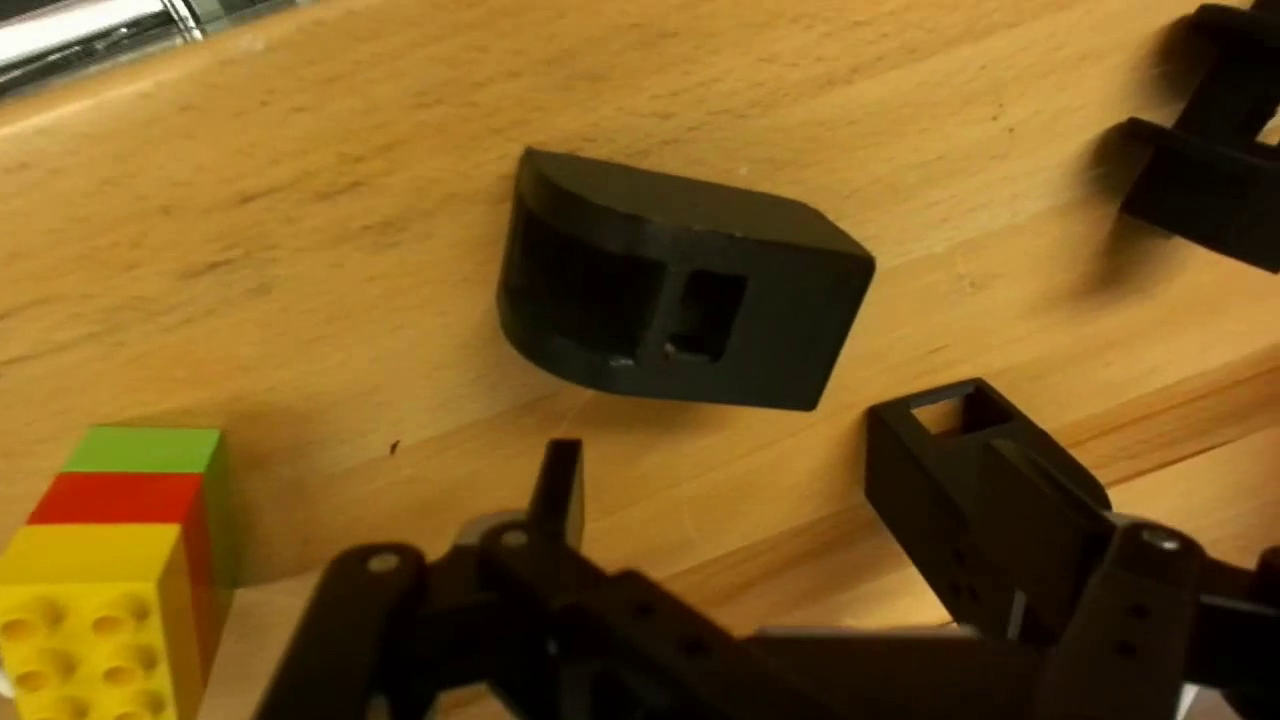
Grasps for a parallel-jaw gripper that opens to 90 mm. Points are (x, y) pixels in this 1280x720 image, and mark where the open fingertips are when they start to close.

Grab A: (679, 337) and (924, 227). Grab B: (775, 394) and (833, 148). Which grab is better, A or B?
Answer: B

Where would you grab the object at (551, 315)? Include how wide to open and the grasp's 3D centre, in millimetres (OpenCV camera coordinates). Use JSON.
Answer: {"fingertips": [[682, 410], [800, 119]], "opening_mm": 88, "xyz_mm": [25, -23, 199]}

